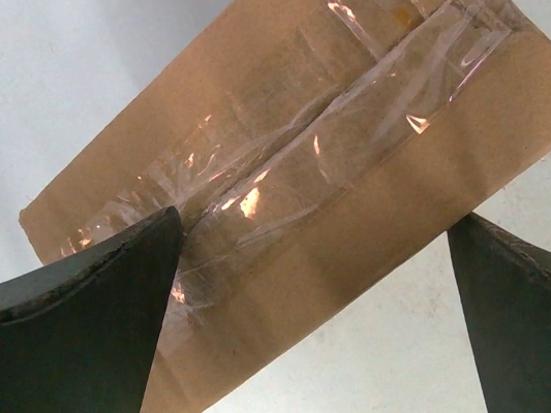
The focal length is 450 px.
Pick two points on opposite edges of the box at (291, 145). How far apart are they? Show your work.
Actual size ≈ 9.6 cm
Opposite edges: (204, 31), (388, 272)
Apparent size = √((388 - 204)² + (272 - 31)²) = 303 px
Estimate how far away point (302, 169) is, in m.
0.129
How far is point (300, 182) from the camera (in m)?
0.129
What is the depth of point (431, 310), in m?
0.240
